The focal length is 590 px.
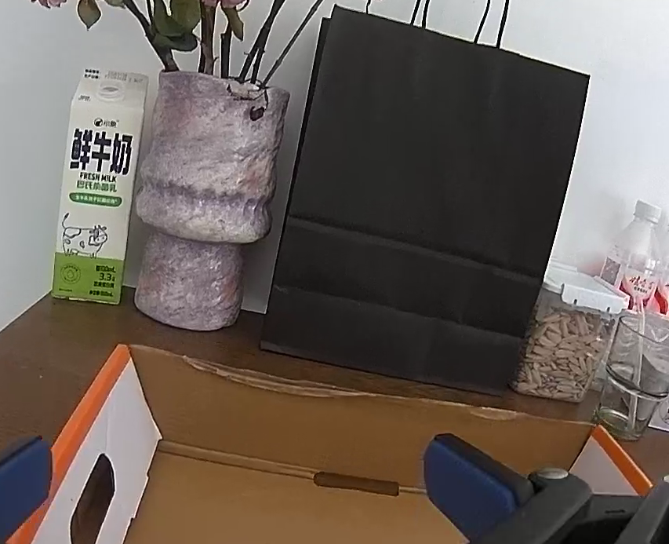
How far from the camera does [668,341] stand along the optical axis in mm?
535

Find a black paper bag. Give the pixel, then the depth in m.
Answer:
[425,209], 0.538 m

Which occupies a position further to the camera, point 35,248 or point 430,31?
point 35,248

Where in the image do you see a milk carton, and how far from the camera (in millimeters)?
(96, 194), 534 millimeters

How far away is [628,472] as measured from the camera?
0.331 meters

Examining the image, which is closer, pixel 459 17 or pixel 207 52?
pixel 207 52

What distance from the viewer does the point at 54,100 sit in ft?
1.959

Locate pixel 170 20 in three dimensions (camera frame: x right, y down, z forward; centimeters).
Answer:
(-14.1, -22.9, 48.1)

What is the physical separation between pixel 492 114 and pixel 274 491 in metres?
0.379

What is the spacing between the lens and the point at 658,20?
0.594 metres

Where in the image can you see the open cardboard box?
(245, 390)

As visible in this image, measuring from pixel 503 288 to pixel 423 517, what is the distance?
0.861 ft

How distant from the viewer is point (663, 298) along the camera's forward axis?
2.082 feet

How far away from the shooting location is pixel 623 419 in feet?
1.802

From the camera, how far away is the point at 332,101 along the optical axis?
0.515m

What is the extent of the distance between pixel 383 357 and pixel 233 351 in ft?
0.474

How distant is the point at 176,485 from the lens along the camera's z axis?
32.8 centimetres

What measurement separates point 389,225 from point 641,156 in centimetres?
35.6

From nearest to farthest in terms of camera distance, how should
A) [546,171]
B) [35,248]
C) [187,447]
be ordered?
[187,447]
[546,171]
[35,248]

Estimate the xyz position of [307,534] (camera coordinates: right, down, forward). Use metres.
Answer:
(-0.012, 0.152, 0.318)
